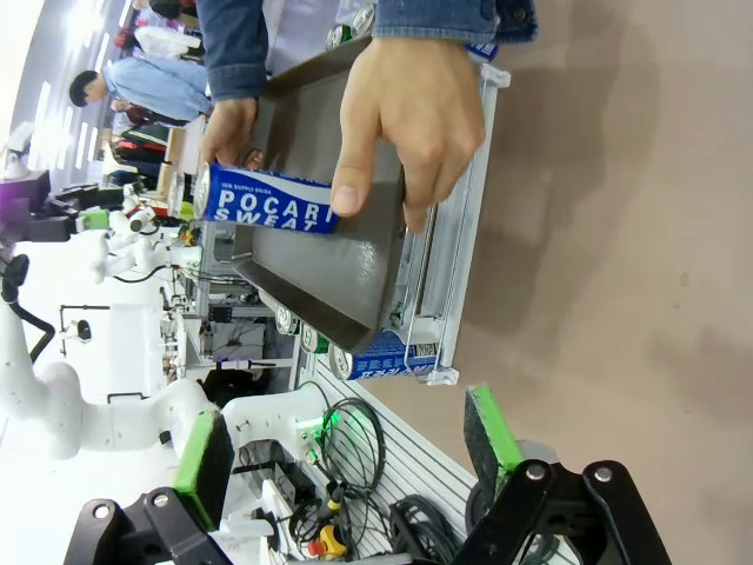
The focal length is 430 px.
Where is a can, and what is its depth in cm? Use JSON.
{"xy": [382, 359], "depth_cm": 46.4}
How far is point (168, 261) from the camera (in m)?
2.430
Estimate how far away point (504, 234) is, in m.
0.459
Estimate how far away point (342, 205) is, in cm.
27.8
